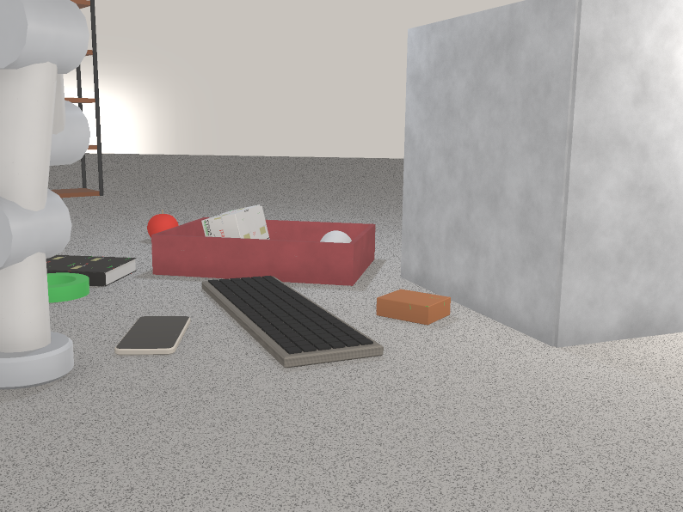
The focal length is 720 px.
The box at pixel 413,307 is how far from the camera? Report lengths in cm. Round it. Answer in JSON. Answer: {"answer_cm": 104}
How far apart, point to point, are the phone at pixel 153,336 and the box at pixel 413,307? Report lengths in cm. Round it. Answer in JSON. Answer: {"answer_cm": 37}
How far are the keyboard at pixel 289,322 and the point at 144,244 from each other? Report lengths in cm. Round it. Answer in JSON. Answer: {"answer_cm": 80}
